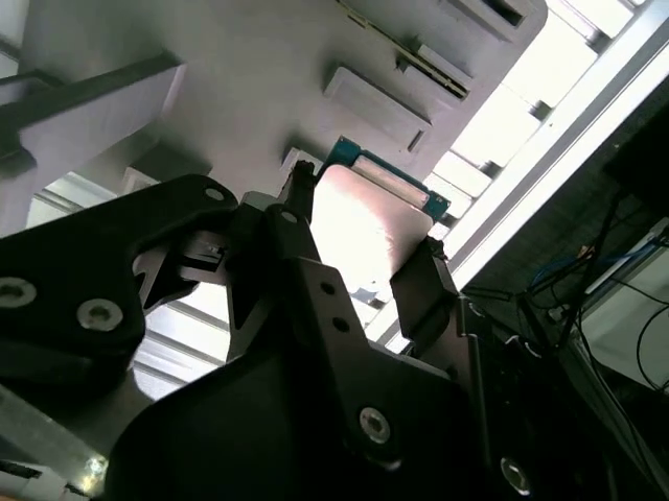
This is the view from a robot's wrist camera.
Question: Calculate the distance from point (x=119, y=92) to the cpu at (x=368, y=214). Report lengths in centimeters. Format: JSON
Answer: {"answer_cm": 10.7}

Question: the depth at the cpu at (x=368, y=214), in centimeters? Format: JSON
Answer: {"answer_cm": 14.1}

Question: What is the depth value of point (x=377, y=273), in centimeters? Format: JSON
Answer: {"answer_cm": 15.5}

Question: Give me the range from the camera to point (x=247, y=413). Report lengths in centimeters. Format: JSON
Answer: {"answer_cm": 6.3}

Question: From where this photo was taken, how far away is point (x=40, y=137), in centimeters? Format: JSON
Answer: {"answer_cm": 12.0}

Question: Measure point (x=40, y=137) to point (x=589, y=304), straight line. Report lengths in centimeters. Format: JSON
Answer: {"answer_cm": 131.7}

